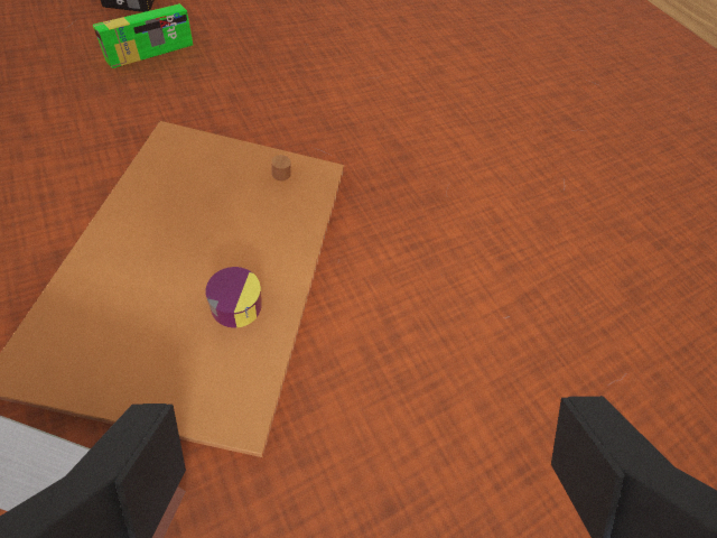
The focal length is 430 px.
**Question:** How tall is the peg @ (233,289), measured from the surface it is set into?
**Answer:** 1.8 centimetres

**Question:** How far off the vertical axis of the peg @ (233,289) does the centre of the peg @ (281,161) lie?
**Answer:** 10.2 centimetres

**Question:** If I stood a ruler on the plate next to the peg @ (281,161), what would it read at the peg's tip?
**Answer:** 1.1 centimetres

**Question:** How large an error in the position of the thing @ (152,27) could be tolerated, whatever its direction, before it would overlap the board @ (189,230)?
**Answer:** 8.0 centimetres

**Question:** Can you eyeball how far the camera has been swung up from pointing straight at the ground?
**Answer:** 33°

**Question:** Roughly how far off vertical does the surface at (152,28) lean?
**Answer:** 0°

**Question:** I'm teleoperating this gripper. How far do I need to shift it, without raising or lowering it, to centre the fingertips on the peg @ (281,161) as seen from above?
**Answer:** 19.0 centimetres

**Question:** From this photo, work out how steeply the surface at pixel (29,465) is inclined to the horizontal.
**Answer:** 0°

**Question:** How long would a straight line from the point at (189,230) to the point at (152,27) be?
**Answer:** 19.0 centimetres

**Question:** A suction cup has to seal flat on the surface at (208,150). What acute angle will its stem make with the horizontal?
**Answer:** 90°

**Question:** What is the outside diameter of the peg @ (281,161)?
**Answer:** 1.3 centimetres

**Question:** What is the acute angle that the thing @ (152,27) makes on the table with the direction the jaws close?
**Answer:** 41°

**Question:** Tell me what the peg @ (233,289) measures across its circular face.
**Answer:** 2.7 centimetres

